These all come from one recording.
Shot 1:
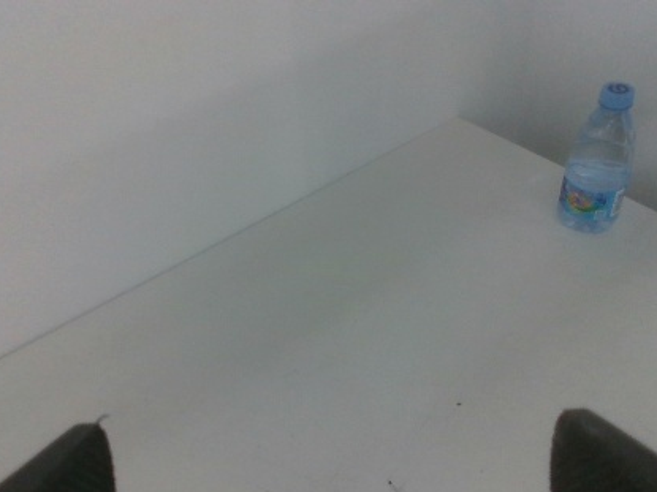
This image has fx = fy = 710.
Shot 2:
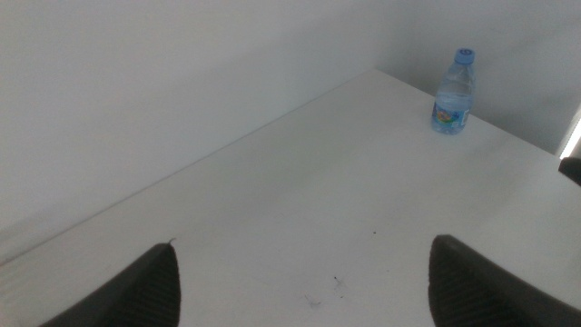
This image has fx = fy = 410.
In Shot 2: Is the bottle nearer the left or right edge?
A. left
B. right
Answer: B
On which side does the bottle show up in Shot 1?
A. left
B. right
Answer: B
